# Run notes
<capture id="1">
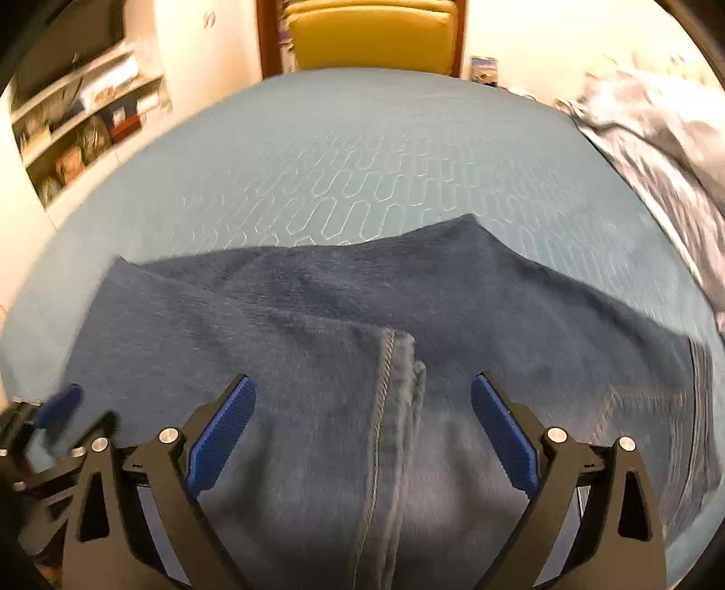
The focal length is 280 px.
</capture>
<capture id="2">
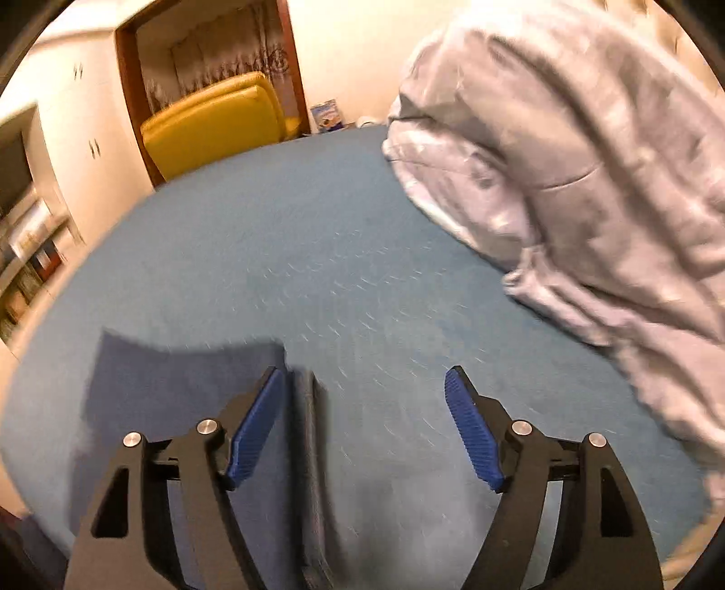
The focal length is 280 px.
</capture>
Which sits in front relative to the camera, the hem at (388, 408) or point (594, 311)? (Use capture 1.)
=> The hem at (388, 408).
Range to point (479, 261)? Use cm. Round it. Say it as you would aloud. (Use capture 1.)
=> Twenty centimetres.
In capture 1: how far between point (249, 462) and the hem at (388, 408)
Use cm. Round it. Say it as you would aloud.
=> Nine centimetres.
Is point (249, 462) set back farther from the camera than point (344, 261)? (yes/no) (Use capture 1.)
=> No.
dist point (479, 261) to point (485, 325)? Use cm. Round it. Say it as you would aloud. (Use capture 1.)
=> Five centimetres.
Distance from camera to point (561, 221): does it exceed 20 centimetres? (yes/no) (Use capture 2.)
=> Yes.
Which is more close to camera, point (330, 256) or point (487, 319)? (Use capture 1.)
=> Point (487, 319).
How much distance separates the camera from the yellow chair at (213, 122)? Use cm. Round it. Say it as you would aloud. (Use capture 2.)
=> One hundred thirteen centimetres.
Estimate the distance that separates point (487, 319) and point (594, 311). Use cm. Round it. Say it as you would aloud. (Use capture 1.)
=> Eleven centimetres.
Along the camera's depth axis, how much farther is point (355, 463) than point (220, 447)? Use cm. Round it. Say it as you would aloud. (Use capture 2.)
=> Thirteen centimetres.
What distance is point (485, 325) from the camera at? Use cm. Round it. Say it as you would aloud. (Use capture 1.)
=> Eighteen centimetres.
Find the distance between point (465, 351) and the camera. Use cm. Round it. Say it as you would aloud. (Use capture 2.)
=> Twenty-six centimetres.
